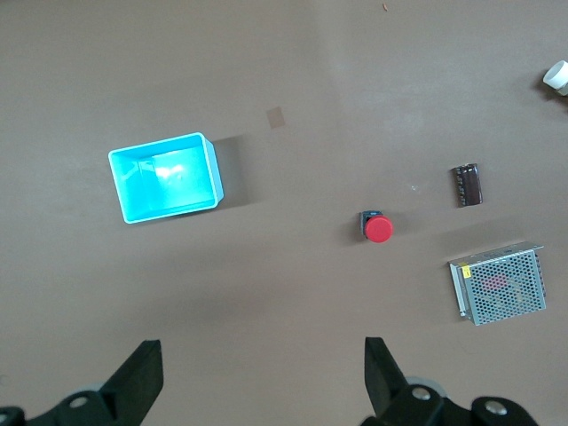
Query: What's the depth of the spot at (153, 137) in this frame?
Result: Approximately 555mm
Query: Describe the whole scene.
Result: A few objects are spread out on a plain greyish-beige surface: an open light blue bin, a small item with a round red top, a small dark item, a perforated metal case and part of a white object at the edge. Black gripper parts reach in from the bottom of the picture.
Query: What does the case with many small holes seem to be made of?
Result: Metal
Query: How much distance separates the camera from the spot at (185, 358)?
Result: Approximately 603mm
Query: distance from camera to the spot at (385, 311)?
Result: Approximately 573mm
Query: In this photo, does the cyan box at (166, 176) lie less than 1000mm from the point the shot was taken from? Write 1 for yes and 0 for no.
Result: 1
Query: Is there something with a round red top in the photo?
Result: Yes, there is.
